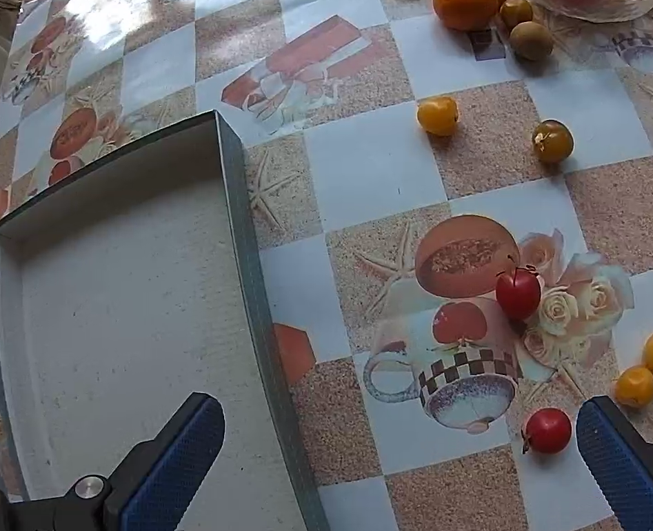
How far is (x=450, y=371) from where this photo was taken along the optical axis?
7.71 inches

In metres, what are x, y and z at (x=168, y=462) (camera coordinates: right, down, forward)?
(-0.037, 0.043, 0.084)

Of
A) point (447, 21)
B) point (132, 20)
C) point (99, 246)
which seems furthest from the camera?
point (132, 20)

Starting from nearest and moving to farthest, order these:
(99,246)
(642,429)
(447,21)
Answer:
(642,429)
(447,21)
(99,246)

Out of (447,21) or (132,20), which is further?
(132,20)

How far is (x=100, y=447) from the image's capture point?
0.746 feet

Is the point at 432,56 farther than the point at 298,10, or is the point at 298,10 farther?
the point at 298,10

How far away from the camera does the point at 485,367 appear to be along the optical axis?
192 millimetres

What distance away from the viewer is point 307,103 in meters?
0.24

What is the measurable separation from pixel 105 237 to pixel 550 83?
290 mm

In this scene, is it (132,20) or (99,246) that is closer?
(99,246)

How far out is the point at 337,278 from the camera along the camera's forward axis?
0.22 meters

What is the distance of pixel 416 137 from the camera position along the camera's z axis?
220mm

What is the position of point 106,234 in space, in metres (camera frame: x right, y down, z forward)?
(-0.145, -0.020, 0.251)

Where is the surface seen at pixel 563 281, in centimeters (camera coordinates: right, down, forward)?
(11.8, 0.8, 19.0)

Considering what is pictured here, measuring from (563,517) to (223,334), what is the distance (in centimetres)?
20.6

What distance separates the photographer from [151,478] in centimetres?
7.6

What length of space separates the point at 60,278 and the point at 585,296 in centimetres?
32.5

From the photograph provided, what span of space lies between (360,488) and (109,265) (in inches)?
7.78

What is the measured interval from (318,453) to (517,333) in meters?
0.12

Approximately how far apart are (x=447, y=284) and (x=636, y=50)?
208 millimetres

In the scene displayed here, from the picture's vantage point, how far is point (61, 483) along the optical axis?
233 millimetres

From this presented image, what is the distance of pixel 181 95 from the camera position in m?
0.26
